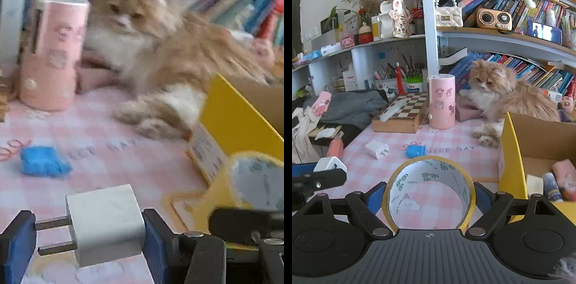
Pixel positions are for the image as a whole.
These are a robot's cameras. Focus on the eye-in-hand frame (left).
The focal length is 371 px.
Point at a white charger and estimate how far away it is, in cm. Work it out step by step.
Position in the image: (106, 225)
Endpoints: (82, 192), (97, 264)
Size in the image = √((97 − 82)² + (264 − 192)²) = 74 px
Physical size ≈ 2.8 cm
Distance from the camera = focal length × physical size / size in the image = 371 × 2.8 / 74 = 14.0 cm
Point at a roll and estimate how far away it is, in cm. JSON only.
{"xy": [267, 188], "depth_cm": 22.2}
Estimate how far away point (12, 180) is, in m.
0.389
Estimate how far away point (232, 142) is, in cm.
39.2
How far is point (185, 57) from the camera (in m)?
0.584
